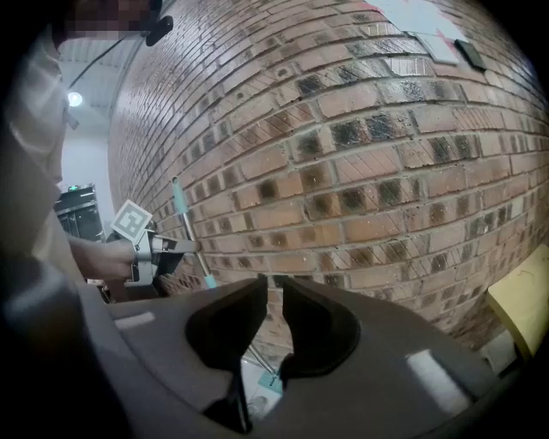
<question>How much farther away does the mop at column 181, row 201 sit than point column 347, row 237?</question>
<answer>0.039 metres</answer>
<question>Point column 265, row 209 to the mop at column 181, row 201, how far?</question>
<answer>0.207 metres</answer>
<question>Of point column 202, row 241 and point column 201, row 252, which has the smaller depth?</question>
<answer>point column 201, row 252</answer>
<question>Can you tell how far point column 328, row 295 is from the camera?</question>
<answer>0.068 metres</answer>
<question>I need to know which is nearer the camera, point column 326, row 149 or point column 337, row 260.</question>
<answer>point column 326, row 149</answer>
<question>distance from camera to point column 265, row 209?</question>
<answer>0.291 metres</answer>
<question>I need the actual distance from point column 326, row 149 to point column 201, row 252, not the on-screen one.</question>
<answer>0.350 metres</answer>
